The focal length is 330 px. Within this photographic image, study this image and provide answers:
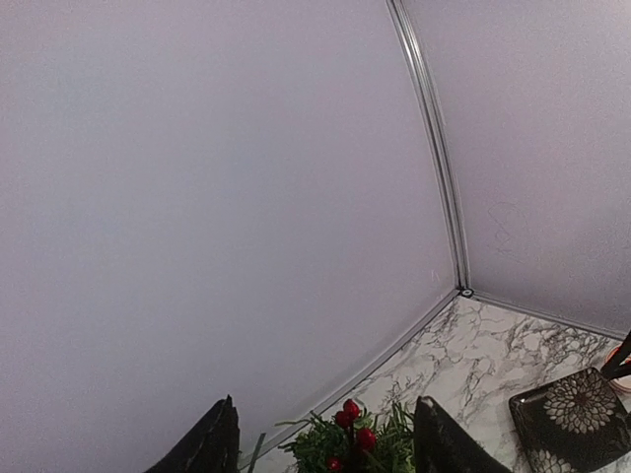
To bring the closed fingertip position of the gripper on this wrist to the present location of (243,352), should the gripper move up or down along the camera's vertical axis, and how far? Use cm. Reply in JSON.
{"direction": "down", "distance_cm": 14.3}

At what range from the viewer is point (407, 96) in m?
0.704

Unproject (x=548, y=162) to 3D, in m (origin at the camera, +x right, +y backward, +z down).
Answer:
(0.465, -0.559, -0.166)

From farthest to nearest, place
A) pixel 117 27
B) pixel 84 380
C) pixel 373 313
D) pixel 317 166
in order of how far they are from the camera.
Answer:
pixel 373 313
pixel 317 166
pixel 84 380
pixel 117 27

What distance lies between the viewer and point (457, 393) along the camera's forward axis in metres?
0.565

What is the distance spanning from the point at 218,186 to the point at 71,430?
0.498 metres

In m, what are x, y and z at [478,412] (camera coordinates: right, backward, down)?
(0.286, -0.507, 0.308)

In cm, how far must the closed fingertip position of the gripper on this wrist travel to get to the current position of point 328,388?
65.2

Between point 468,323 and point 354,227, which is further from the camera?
point 468,323

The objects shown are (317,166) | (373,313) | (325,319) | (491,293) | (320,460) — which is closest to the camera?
(320,460)

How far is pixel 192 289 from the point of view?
50.1cm

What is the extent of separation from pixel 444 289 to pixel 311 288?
43.9 centimetres

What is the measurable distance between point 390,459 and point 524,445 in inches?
17.67

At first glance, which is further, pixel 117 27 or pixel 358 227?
pixel 358 227

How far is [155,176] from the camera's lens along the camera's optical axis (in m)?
0.445

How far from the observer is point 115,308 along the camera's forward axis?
0.434m

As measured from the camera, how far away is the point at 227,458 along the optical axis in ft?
0.267

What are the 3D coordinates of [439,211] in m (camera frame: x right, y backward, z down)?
(0.300, -0.813, -0.081)

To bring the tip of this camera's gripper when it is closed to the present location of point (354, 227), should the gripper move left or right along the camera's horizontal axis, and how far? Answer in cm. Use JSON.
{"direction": "right", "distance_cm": 6.4}

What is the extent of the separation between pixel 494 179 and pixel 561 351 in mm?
412

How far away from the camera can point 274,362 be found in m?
0.601

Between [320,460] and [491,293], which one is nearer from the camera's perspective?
[320,460]

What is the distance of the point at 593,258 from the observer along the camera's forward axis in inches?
21.69

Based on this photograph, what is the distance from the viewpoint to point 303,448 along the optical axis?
13.7 centimetres

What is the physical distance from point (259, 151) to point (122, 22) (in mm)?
316

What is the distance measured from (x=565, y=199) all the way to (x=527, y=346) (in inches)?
12.55

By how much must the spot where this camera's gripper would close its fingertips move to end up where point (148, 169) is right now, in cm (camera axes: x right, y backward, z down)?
(-25.7, -34.5, -16.1)
